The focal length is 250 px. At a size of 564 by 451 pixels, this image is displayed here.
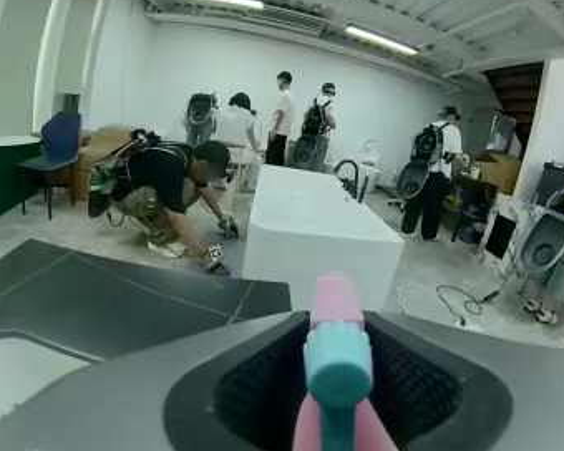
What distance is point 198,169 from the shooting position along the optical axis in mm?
1723

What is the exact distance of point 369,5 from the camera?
8.677ft

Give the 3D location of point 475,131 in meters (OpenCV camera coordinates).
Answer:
(3.371, -1.616, 3.357)

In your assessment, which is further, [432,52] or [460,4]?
[432,52]

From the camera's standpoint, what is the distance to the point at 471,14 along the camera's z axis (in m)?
1.97

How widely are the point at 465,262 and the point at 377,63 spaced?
4.02m

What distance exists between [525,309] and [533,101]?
3.82 meters

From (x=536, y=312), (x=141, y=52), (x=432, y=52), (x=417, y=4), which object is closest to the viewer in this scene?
(x=536, y=312)

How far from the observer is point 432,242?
284.7 cm

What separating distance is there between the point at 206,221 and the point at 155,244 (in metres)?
0.74

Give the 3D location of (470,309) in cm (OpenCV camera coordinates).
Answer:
(146.1, 73.7, 163.2)

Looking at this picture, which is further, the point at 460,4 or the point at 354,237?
the point at 460,4

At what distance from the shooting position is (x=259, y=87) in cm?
452.9

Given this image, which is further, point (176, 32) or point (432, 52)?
point (176, 32)

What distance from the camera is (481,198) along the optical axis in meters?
2.95

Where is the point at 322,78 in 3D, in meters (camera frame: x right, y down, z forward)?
(0.704, -2.887, 4.363)

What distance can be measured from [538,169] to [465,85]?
2.92 meters

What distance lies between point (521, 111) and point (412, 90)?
231.0 cm

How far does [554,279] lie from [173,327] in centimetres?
247.4

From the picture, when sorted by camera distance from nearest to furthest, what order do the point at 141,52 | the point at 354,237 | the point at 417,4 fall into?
the point at 354,237 → the point at 417,4 → the point at 141,52

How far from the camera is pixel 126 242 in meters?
1.95

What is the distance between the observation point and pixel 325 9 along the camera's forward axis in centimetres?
321.5

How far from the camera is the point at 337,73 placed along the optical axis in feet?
14.11
